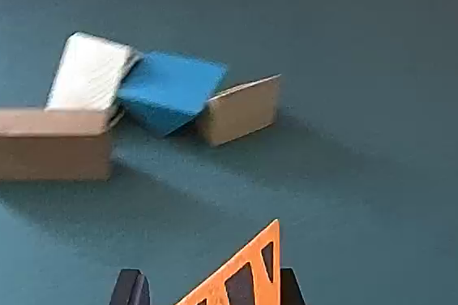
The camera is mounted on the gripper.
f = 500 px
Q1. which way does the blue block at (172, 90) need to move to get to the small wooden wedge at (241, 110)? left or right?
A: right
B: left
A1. A

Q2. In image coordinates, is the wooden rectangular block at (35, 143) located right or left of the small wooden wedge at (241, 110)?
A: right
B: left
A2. B

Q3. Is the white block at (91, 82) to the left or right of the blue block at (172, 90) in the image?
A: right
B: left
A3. B

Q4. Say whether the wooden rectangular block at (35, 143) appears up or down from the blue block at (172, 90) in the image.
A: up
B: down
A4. B

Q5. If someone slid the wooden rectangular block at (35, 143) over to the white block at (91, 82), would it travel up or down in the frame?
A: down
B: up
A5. B

